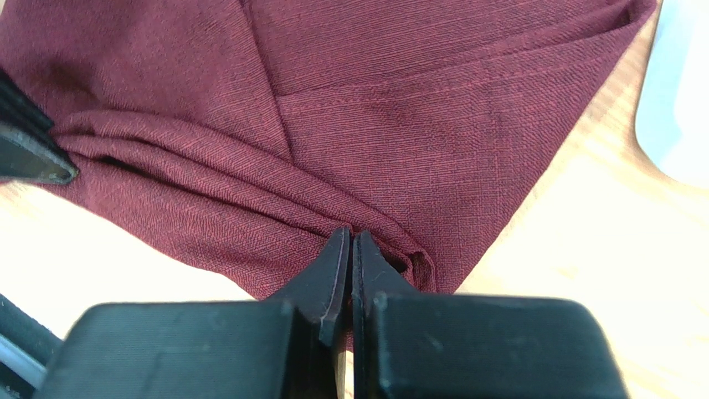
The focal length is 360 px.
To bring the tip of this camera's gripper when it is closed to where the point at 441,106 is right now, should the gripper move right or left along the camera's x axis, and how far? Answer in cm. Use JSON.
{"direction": "right", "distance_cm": 3.8}

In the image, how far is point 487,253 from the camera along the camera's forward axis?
0.15 metres

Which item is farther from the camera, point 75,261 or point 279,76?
point 75,261

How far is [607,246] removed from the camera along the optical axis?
0.15 m

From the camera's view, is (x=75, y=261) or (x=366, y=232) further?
(x=75, y=261)

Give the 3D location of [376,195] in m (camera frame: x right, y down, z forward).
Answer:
(0.011, -0.001, 0.151)

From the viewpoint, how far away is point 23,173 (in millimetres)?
142

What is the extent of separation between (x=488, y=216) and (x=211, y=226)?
0.375ft

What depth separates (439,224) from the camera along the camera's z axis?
149 millimetres

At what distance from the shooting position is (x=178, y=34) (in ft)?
0.49

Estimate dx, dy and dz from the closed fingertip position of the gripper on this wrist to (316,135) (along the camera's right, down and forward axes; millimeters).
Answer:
(-14, -44, 1)

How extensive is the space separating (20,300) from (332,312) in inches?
7.69

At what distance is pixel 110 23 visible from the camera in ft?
0.50

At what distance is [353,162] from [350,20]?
0.06 metres

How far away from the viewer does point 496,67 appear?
13.9 centimetres

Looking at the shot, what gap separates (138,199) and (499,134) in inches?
5.98

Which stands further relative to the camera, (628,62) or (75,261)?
(75,261)

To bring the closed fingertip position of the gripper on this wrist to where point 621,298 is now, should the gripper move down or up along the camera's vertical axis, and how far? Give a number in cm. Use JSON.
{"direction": "down", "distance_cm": 2.5}

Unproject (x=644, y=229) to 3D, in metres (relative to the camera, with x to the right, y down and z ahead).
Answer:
(0.122, 0.013, 0.146)

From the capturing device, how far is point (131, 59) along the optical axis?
0.504ft

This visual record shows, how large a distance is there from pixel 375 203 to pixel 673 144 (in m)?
0.11

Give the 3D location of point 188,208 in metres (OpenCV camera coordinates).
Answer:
(-0.067, 0.004, 0.147)

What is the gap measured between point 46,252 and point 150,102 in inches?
3.71

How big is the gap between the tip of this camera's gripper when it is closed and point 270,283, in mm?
38

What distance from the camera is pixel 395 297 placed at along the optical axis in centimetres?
3.5
